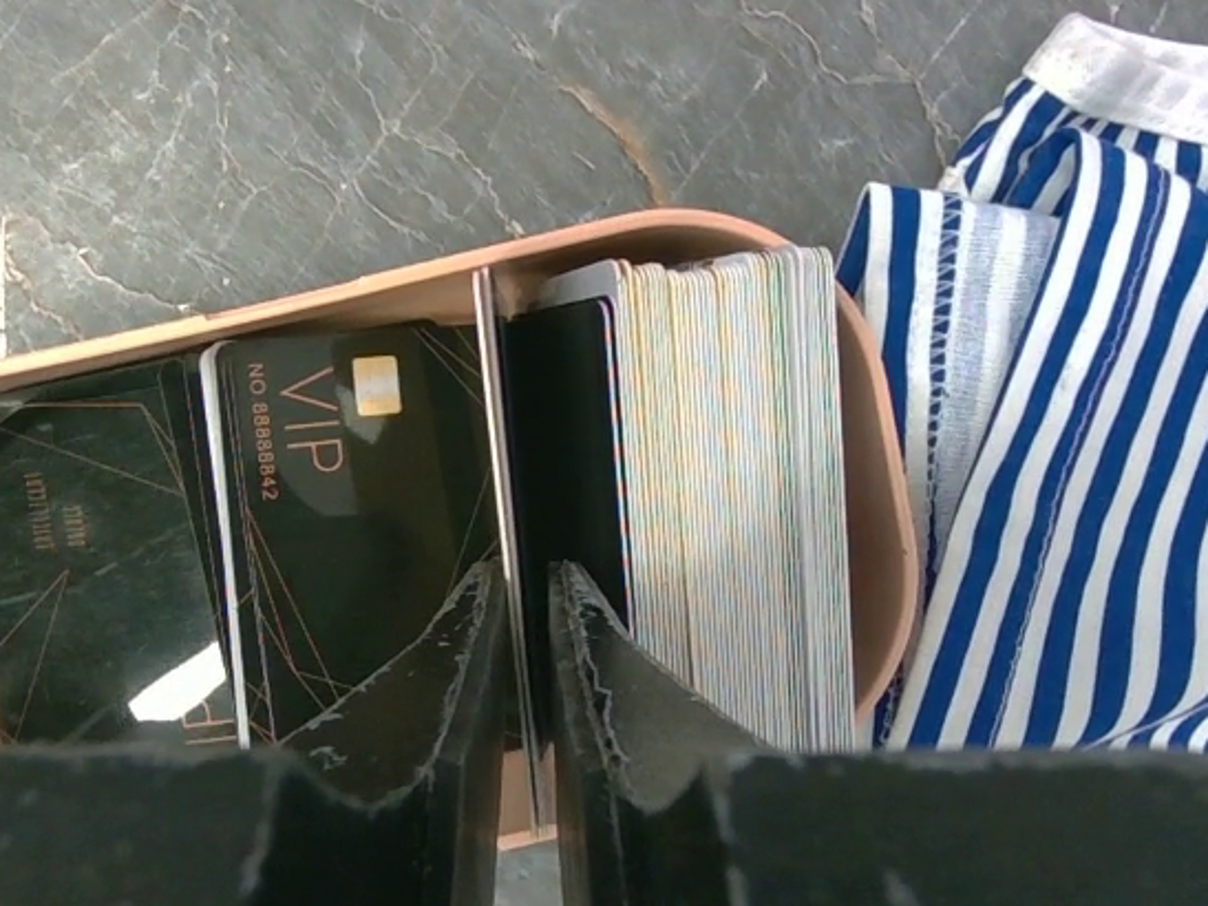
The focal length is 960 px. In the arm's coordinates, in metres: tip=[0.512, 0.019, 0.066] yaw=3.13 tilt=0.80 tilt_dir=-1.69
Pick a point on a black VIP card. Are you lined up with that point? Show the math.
Black VIP card: at (69, 454)
Where the gripper would land if it went straight down: (512, 551)
Error right in the picture ≈ -0.082 m
Error up in the picture ≈ 0.017 m
Picture right, in the arm's axes = (cos(yaw), sin(yaw)) = (cos(3.13), sin(3.13)) = (-1.000, 0.012)
Picture up, in the arm's axes = (-sin(yaw), cos(yaw)) = (-0.012, -1.000)
Move = error right × picture right + error up × picture up = -0.082 × (-1.000, 0.012) + 0.017 × (-0.012, -1.000) = (0.082, -0.018) m
New position = tip + move = (0.512, 0.019) + (0.082, -0.018) = (0.594, 0.001) m
Length of the move = √(0.082² + (-0.018)²) = 0.084 m
Lined up (within 0.02 m)? 0.084 ≥ 0.02, so no
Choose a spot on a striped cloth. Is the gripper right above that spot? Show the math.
Striped cloth: at (1169, 295)
Where the gripper would land if it went straight down: (512, 551)
Error right in the picture ≈ 0.119 m
Error up in the picture ≈ 0.046 m
Picture right, in the arm's axes = (cos(yaw), sin(yaw)) = (cos(3.13), sin(3.13)) = (-1.000, 0.012)
Picture up, in the arm's axes = (-sin(yaw), cos(yaw)) = (-0.012, -1.000)
Move = error right × picture right + error up × picture up = 0.119 × (-1.000, 0.012) + 0.046 × (-0.012, -1.000) = (-0.120, -0.045) m
New position = tip + move = (0.512, 0.019) + (-0.120, -0.045) = (0.392, -0.026) m
Length of the move = √((-0.120)² + (-0.045)²) = 0.128 m
Lined up (within 0.02 m)? 0.128 ≥ 0.02, so no
